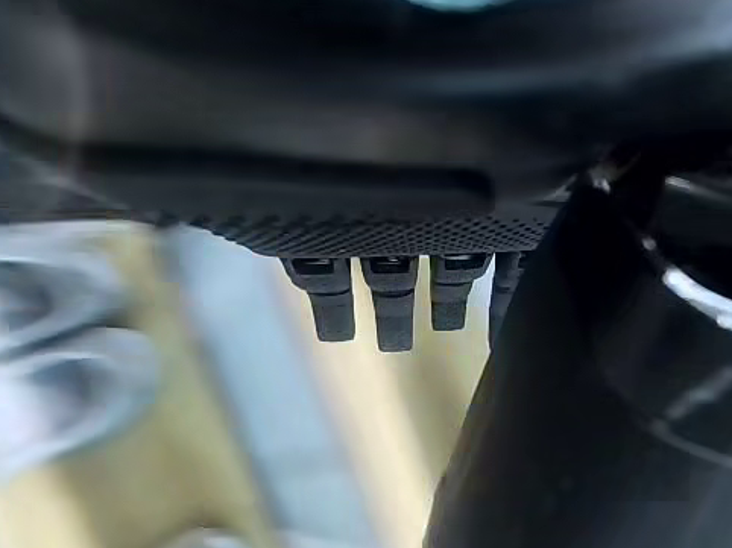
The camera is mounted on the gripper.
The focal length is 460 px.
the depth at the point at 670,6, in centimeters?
Approximately 4.5cm.
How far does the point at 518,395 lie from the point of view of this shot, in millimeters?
63mm or so.
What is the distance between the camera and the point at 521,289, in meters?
Maybe 0.065m.
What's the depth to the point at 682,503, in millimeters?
That's 52mm.
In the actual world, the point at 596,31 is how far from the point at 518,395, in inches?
Around 1.8in.
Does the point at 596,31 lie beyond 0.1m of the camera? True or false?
False.
